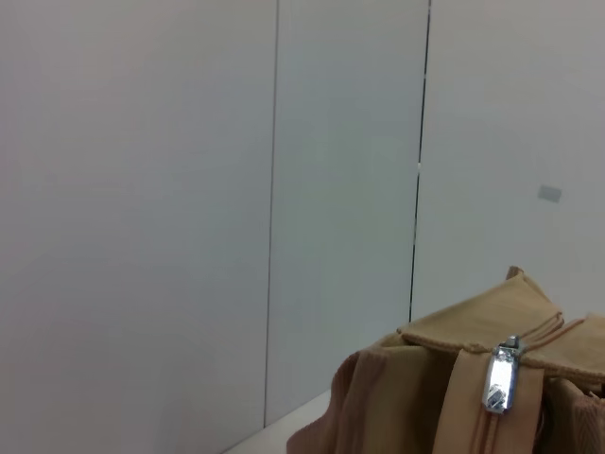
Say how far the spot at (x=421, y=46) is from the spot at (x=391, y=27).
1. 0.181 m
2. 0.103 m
2.

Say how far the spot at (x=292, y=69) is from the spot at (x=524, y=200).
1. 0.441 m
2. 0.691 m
1.

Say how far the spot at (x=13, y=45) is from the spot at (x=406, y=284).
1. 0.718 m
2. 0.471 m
1.

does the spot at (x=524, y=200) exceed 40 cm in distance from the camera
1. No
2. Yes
2.

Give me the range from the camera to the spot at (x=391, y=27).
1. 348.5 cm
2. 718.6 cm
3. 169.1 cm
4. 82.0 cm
4.

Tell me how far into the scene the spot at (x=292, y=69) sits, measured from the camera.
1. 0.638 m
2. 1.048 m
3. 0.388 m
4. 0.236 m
1.

